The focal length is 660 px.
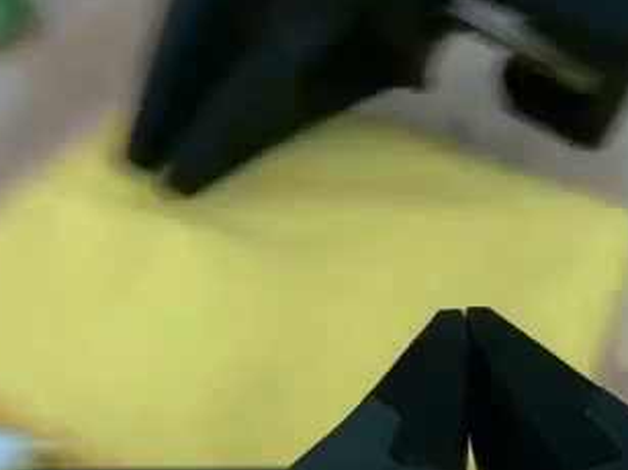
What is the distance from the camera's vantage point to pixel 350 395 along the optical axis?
133 millimetres

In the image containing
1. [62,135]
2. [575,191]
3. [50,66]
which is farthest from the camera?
[50,66]

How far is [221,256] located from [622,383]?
10.0cm

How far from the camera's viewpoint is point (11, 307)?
0.15 meters

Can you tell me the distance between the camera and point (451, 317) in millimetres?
101

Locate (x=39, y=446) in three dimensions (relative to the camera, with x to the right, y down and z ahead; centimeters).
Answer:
(-5.1, 4.0, 13.2)

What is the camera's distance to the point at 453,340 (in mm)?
89

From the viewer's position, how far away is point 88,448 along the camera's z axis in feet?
0.42

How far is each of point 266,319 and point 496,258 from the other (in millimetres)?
53

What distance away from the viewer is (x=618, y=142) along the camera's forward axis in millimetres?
205

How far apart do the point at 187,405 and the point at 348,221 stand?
0.181 feet

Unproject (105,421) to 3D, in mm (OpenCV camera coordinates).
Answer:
(-39, 36, 132)

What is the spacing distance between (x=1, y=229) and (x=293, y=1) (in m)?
0.09

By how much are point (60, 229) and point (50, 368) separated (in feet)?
0.12

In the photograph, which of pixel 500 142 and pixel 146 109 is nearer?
pixel 146 109

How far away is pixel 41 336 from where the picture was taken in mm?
146

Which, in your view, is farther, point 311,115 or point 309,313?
point 311,115

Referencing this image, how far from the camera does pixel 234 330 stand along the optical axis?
145 mm

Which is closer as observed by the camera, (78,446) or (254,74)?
(78,446)

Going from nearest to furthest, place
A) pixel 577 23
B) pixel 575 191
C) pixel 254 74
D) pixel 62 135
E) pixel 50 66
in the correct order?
pixel 577 23 → pixel 254 74 → pixel 575 191 → pixel 62 135 → pixel 50 66

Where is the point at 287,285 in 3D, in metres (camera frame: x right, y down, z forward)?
(-0.005, 0.011, 0.151)

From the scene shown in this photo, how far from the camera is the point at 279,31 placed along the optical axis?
16.2cm
